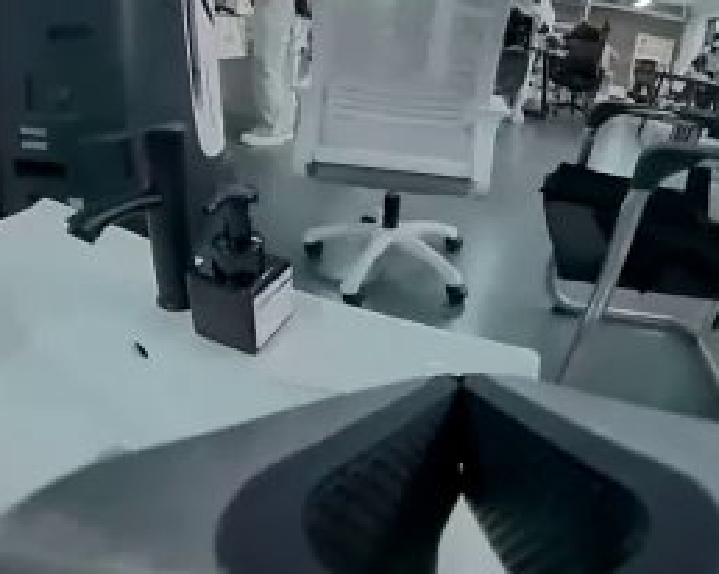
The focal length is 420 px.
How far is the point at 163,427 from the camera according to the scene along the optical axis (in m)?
0.321

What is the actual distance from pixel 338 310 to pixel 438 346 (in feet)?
0.334

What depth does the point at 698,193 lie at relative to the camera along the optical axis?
735mm

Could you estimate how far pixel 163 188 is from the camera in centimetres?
35.3

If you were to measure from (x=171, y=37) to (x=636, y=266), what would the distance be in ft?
4.123

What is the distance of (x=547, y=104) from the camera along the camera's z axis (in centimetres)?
356.1

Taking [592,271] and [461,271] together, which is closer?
[592,271]

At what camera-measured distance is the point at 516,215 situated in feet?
5.538

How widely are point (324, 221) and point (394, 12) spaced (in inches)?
35.33

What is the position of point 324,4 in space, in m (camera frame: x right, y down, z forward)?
(-0.095, -0.578, 0.752)

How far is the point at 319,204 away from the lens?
1.681 metres

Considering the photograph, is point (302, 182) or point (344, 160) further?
point (302, 182)

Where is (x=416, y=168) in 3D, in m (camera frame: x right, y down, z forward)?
(0.126, -0.265, 0.921)

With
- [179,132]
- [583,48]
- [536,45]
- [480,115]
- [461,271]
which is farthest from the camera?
[583,48]

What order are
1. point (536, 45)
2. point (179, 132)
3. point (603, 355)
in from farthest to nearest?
point (536, 45) → point (603, 355) → point (179, 132)

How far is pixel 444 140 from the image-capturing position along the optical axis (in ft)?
3.014

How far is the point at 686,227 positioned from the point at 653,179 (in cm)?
29.3

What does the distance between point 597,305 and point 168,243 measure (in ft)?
1.954

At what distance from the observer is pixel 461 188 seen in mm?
944

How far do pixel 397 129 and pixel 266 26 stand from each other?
1545 mm

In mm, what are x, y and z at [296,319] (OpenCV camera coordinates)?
(-58, 30, 409)

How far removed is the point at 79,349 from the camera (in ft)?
1.220

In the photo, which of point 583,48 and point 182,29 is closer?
point 182,29
